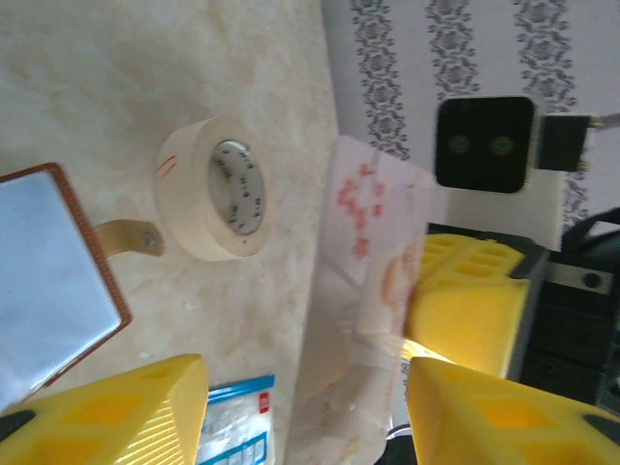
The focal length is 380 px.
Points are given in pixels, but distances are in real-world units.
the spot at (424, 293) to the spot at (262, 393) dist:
30 centimeters
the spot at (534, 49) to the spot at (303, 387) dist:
73 centimeters
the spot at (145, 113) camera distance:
28 centimeters
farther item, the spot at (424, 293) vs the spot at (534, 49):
the spot at (534, 49)
